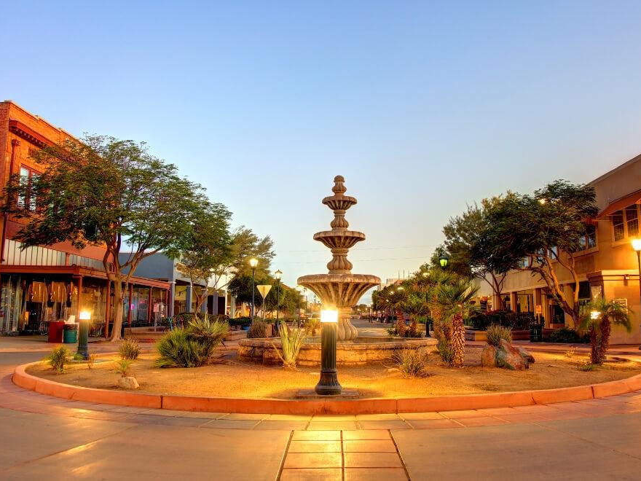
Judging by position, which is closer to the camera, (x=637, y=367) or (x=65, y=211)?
(x=637, y=367)

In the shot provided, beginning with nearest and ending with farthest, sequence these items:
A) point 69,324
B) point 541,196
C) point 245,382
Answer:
point 245,382, point 69,324, point 541,196

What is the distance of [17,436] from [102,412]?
1.56 metres

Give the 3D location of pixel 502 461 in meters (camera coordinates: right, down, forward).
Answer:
(1.88, 2.28, 5.32)

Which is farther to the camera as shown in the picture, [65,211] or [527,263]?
[527,263]

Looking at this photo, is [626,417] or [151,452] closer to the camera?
[151,452]

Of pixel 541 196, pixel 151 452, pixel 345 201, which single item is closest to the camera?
pixel 151 452

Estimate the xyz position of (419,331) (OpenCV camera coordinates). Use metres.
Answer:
(5.19, 4.76, 27.24)

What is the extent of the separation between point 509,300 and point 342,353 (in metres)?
42.1

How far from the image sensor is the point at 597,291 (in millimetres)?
22534

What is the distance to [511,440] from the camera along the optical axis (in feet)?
20.3

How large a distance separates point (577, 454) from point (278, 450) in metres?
3.25

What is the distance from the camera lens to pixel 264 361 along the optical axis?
45.4ft

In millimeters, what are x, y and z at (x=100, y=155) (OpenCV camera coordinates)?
(-10750, -4148, 26220)

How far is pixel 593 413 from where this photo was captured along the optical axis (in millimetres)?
7696

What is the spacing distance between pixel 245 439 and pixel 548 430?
12.7 ft

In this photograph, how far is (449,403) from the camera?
8.08 m

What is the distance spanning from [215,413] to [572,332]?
2204 cm

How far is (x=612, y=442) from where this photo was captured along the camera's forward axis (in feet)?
19.5

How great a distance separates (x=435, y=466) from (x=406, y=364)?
18.9 feet

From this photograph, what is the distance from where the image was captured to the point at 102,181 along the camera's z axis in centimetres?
2458

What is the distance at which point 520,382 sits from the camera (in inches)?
401

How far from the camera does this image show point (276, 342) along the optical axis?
47.2 feet
